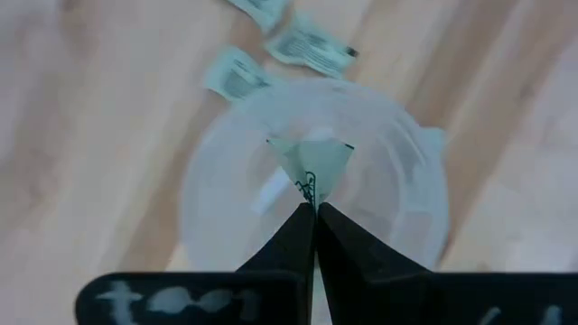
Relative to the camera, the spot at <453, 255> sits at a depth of 21.0 cm.
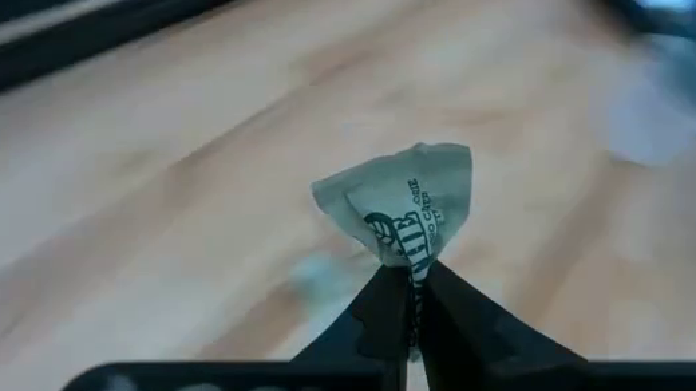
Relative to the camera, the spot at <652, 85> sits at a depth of 44.4 cm.
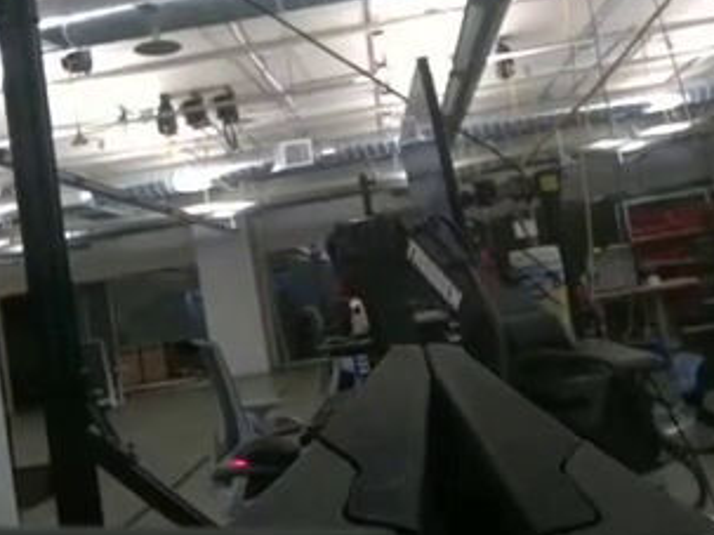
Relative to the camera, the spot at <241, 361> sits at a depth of 457.8 cm.
